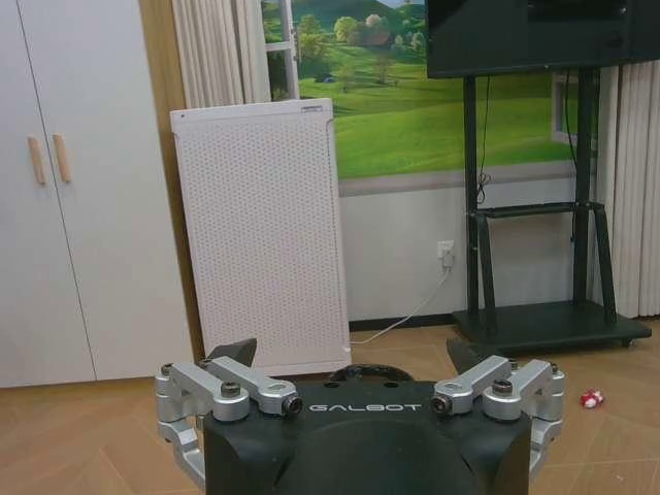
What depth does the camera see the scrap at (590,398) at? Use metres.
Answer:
~1.306 m.
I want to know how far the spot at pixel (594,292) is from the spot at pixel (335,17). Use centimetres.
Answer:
~177.7 cm.
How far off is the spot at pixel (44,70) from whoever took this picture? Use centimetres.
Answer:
~137.1 cm.
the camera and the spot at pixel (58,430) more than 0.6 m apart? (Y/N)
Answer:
Y.
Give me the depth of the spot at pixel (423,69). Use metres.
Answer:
~1.829 m.
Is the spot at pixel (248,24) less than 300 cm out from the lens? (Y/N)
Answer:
Y.
